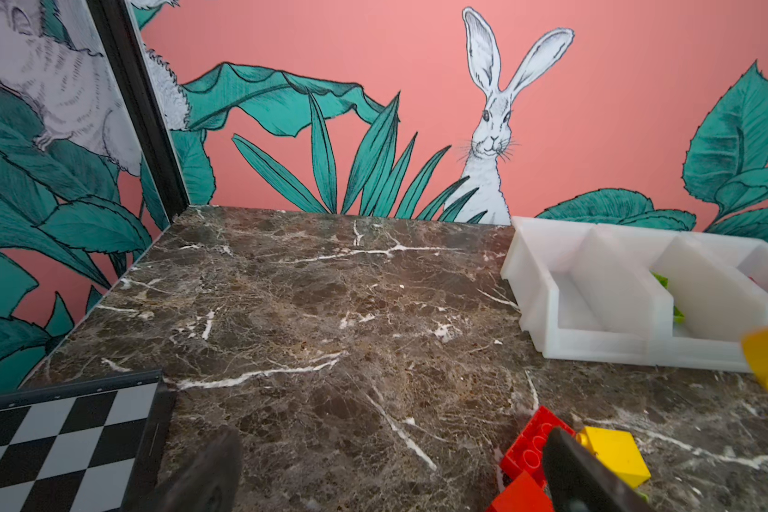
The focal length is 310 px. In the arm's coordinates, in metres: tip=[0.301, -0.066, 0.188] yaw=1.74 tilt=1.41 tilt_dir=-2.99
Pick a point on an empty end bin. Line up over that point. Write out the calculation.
Empty end bin: pixel (573, 307)
Where the gripper would land: below the picture
Error right in the picture ~ 0.264 m
Error up in the picture ~ 0.257 m
Picture right, in the arm's axes = (cos(yaw), sin(yaw)) = (cos(1.74), sin(1.74)) = (-0.168, 0.986)
Picture up, in the arm's axes = (-sin(yaw), cos(yaw)) = (-0.986, -0.168)
Move = error right * picture right + error up * picture up = 0.264 * (-0.168, 0.986) + 0.257 * (-0.986, -0.168) = (-0.298, 0.217) m
Target = tip + move = (0.301, -0.066) + (-0.298, 0.217) = (0.003, 0.151) m
Distance to move = sqrt((-0.298)**2 + 0.217**2) = 0.369 m
Lined up to begin with (within 0.02 m)? 0.369 >= 0.02, so no
